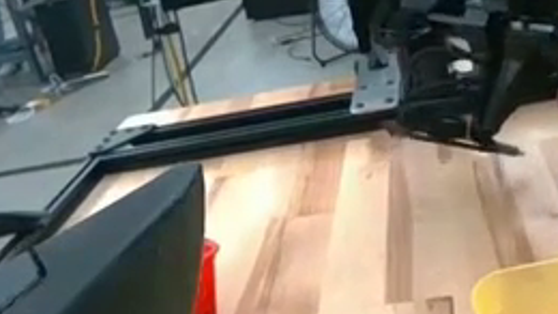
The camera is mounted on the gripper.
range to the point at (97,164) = 30.1 inches
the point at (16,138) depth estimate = 142.7 inches
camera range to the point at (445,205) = 21.3 inches
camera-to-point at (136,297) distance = 3.2 inches
